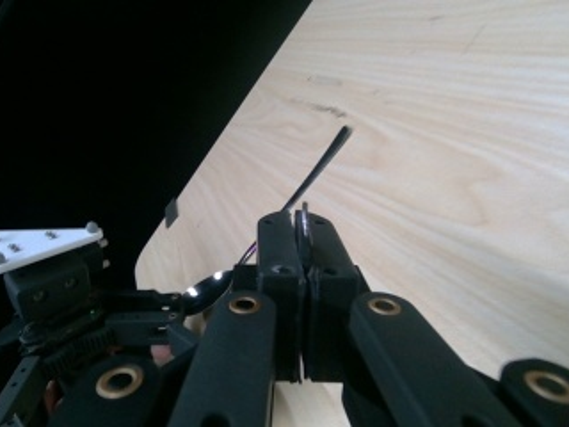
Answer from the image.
camera distance the spot at pixel 356,233 minus the spot at pixel 150,374: 167 mm
the spot at pixel 356,233–the spot at pixel 416,82 distance: 103 mm
depth reading for the spot at pixel 416,82: 244 mm
viewer distance to the spot at pixel 498,324: 148 mm
